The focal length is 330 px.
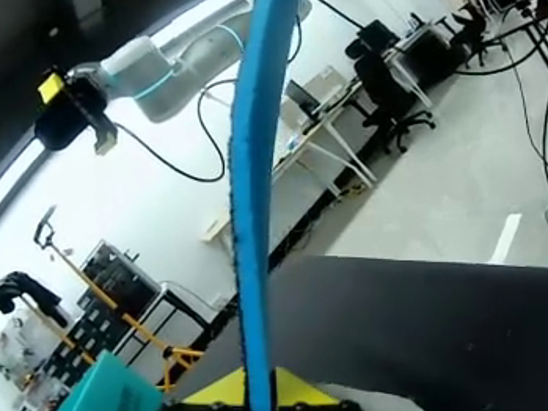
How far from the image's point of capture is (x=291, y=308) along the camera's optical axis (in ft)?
1.588

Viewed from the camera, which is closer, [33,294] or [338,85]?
[33,294]

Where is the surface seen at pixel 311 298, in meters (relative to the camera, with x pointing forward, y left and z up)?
(0.459, -0.055, -0.133)

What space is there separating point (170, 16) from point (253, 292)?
142.45 inches

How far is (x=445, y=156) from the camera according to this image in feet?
7.504

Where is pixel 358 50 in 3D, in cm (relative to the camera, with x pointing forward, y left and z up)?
(275.6, -78.2, 144.5)

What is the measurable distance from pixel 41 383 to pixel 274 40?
3.755m

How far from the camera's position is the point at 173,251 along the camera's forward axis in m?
3.012

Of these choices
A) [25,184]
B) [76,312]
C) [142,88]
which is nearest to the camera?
[142,88]

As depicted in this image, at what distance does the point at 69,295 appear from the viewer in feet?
8.695

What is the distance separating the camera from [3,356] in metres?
2.335

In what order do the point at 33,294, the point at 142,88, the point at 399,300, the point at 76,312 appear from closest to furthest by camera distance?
the point at 399,300, the point at 142,88, the point at 33,294, the point at 76,312

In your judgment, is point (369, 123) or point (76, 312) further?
point (369, 123)

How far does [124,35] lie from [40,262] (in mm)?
2392

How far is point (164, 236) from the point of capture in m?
2.994

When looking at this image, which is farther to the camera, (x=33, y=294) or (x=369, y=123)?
(x=369, y=123)

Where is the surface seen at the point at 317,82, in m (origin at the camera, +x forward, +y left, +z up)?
(3.561, -0.503, 1.408)

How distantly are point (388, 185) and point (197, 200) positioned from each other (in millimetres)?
1766

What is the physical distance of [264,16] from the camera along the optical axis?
0.078 meters

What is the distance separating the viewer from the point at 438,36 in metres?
3.338

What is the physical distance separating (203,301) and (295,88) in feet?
7.472

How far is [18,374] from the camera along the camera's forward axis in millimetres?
2364

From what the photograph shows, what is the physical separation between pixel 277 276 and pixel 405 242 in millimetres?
1443
